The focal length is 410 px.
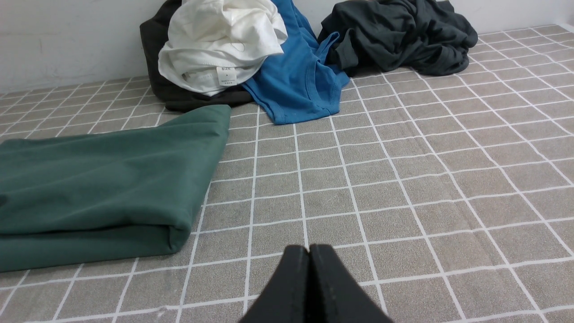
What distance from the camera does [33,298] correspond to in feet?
1.053

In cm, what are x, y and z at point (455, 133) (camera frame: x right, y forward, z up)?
(17.9, 45.7, 3.9)

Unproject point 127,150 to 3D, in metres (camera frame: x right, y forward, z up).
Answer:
(-0.179, 0.435, 0.020)

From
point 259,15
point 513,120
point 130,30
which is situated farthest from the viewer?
point 130,30

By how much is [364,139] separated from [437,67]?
21.0cm

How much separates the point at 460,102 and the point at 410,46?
0.443 feet

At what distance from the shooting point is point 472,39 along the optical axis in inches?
24.53

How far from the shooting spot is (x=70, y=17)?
0.681 meters

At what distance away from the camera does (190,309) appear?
11.62 inches

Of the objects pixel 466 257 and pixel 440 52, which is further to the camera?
pixel 440 52

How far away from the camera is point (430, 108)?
512 mm

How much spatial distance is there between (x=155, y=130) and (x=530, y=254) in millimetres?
375

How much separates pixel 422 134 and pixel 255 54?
244 millimetres

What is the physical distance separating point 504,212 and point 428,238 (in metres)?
0.072

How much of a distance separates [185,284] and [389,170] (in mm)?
222

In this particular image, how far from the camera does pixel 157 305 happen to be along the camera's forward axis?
0.301 meters

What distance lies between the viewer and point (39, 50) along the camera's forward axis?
2.338 ft

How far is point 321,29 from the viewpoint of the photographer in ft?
2.081

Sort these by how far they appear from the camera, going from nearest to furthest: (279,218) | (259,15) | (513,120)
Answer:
(279,218) → (513,120) → (259,15)

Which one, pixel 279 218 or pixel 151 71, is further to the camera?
pixel 151 71

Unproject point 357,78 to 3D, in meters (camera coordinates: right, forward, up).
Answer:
(0.093, 0.618, 0.138)

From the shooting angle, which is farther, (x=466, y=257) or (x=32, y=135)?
(x=32, y=135)

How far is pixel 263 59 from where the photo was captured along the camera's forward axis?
21.98 inches
